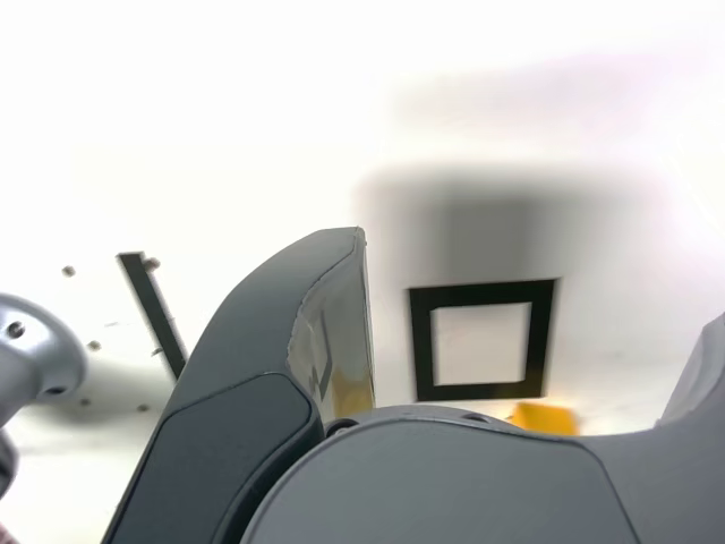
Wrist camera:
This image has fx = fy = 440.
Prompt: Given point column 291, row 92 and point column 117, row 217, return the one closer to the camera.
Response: That's point column 291, row 92.

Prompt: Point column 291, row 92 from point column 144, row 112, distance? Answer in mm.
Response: Somewhere around 85 millimetres.

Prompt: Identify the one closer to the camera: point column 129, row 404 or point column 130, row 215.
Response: Point column 130, row 215, by the look of it.

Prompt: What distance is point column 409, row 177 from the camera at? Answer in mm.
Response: Roughly 253 millimetres from the viewpoint.

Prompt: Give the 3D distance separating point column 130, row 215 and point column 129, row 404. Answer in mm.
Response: Roughly 180 millimetres in a straight line.

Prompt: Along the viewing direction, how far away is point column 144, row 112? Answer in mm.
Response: It's roughly 246 millimetres from the lens.

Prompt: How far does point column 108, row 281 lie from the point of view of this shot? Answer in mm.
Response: About 307 millimetres from the camera.

